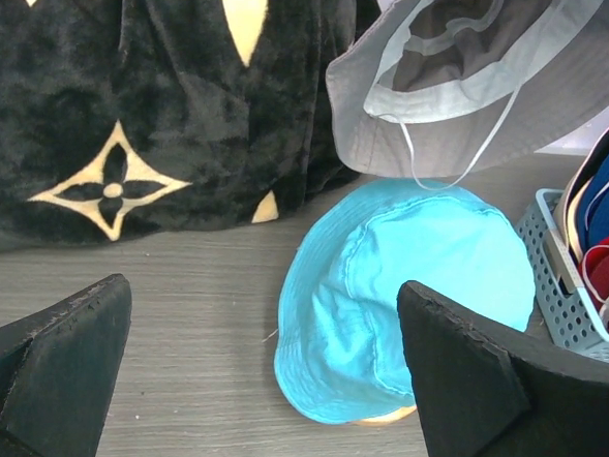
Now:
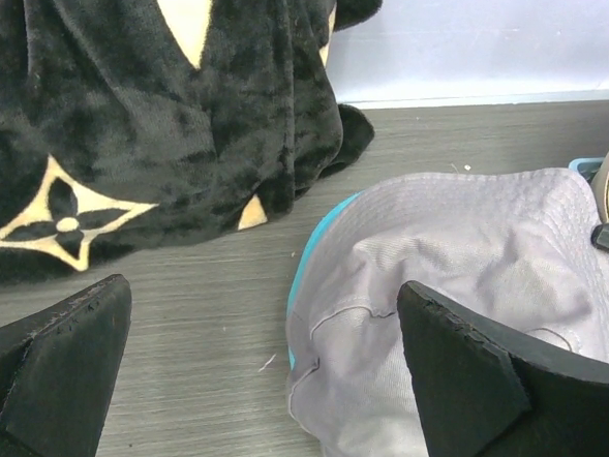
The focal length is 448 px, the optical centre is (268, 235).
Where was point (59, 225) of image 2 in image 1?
[106, 190]
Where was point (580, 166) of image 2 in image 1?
[545, 196]
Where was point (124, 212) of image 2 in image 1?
[162, 186]
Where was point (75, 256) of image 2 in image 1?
[110, 226]
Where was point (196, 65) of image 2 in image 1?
[246, 63]
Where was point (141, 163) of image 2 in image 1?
[186, 141]
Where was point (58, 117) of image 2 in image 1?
[133, 88]
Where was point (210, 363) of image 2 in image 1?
[219, 331]
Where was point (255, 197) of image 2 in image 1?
[271, 193]
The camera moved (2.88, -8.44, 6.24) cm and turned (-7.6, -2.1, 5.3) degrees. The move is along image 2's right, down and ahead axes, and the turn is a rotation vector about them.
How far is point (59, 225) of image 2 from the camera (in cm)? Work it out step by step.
In image 1: (106, 190)
Lens distortion: small
With the camera's turn undone = (106, 190) rotated by (7.6, 2.1, -5.3) degrees = (115, 145)
Parallax in y = 145 - 225 = -80 px
Pixels from centre = 145 - 235 = -90 px
Depth = (focal length * move down - pixels from centre * move ahead) / parallax = (448 * (-8.44) - (-90) * 6.24) / (-80) = (-3781.12 - (-561.6)) / (-80) = -3219.52 / (-80) = 40.2 cm
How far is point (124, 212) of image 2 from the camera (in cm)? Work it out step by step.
In image 1: (162, 186)
Lens distortion: small
With the camera's turn undone = (162, 186) rotated by (7.6, 2.1, -5.3) degrees = (170, 135)
Parallax in y = 135 - 212 = -77 px
Pixels from centre = 135 - 235 = -100 px
Depth = (focal length * move down - pixels from centre * move ahead) / parallax = (448 * (-8.44) - (-100) * 6.24) / (-77) = (-3781.12 - (-624)) / (-77) = -3157.12 / (-77) = 41.0 cm
